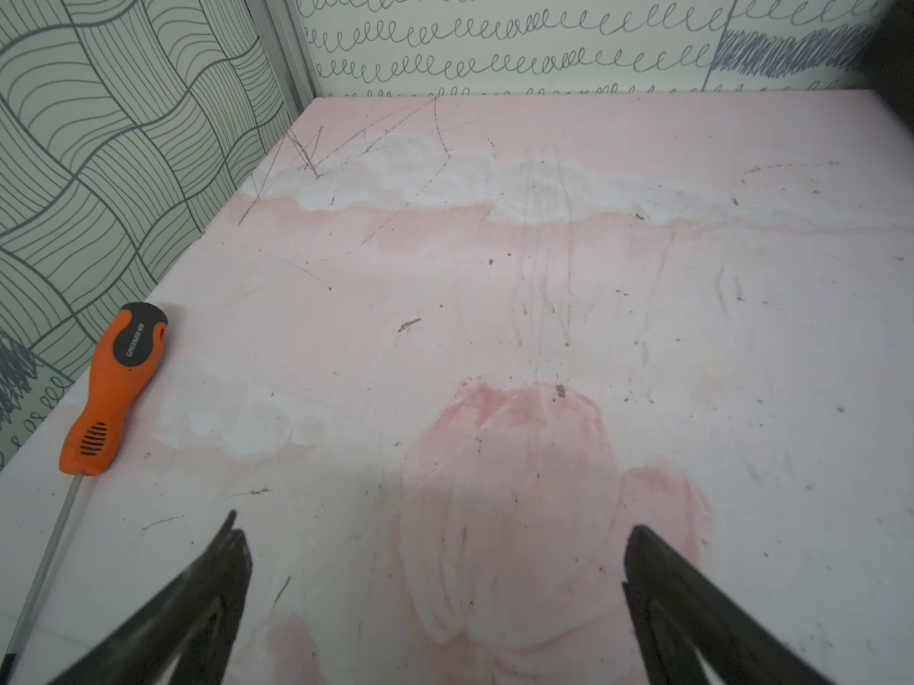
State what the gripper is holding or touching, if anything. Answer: nothing
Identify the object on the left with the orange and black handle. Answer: It is a screwdriver.
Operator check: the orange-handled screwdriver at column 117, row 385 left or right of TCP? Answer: Left.
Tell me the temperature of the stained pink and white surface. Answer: I can't tell the surface's temperature from a photo.
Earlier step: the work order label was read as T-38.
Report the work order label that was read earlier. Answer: The work order label was T-38.
